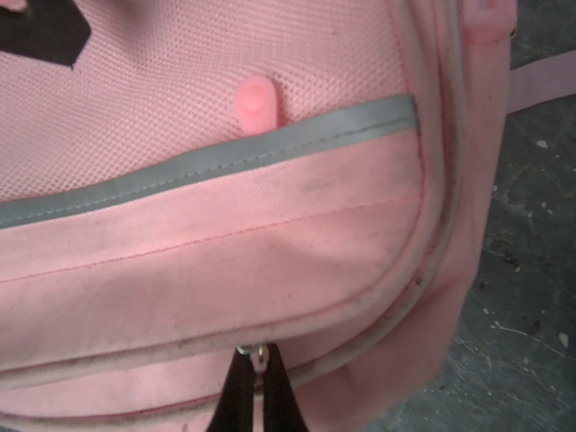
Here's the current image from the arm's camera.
Looking through the camera, the point at column 146, row 124 is about 7.9 cm away.
The point at column 340, row 47 lies at roughly 7.5 cm from the camera.
Between the point at column 318, row 101 and the point at column 462, row 342, the one that lies farther from the camera is the point at column 462, row 342.
distance from the point at column 340, row 47 to the point at column 286, row 413 is roughly 9.6 cm
